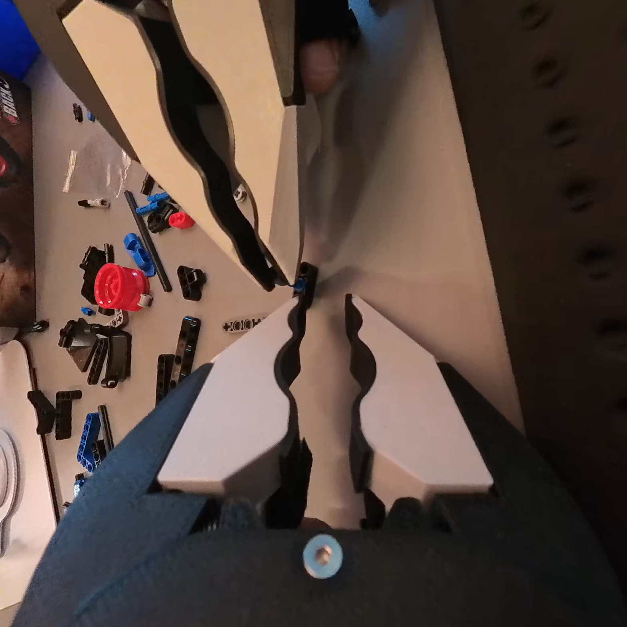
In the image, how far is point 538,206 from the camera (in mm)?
104

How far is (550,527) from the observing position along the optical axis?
0.052m

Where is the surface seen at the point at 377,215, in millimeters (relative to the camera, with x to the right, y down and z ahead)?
(31, -46, 153)

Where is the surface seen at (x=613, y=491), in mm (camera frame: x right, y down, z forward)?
(86, 51, 85)

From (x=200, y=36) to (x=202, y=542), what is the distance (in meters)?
0.124

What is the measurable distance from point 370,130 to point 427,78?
0.101 feet

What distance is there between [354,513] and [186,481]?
108 mm

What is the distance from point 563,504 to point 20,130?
0.497m

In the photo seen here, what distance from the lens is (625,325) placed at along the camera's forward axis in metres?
0.088

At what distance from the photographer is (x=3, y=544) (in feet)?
0.984

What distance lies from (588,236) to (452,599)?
0.104 meters

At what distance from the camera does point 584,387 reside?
0.301 ft

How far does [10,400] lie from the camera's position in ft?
1.050

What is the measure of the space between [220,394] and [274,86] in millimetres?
88

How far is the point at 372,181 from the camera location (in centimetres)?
15.6

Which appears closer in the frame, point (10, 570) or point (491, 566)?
point (491, 566)

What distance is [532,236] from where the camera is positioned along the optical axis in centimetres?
10.5

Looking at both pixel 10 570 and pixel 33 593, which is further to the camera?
pixel 10 570

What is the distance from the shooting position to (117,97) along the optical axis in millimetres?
113

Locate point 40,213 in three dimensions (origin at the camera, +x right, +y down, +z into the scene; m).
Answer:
(-0.263, -0.095, 0.331)
